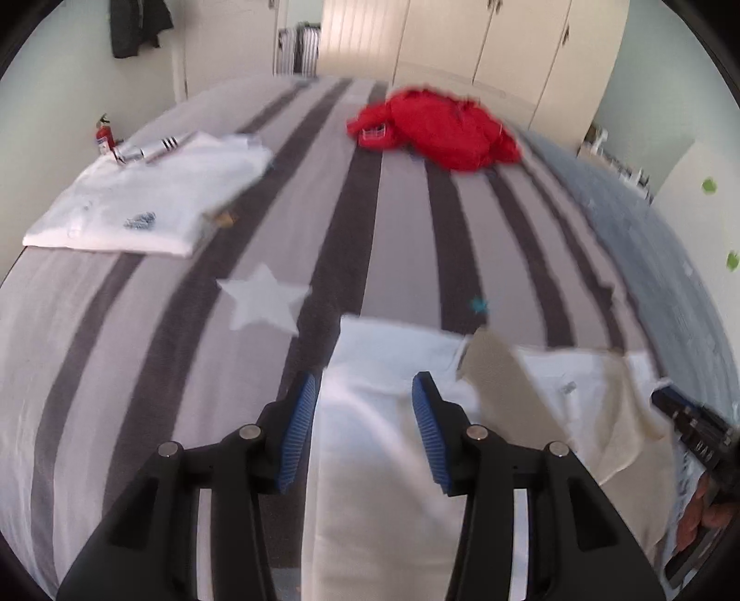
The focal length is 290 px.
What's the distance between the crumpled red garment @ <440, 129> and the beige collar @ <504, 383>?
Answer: approx. 0.366 metres
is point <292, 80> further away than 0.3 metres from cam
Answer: yes
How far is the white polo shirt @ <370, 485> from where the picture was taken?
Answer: approx. 0.128 metres
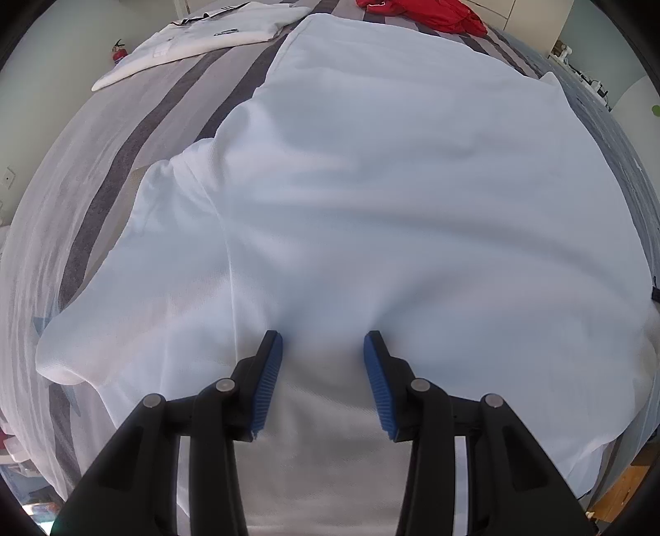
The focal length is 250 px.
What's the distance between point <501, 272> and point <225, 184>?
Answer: approx. 0.177 metres
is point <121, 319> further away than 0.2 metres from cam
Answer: no
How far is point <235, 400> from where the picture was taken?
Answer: approx. 0.068 metres
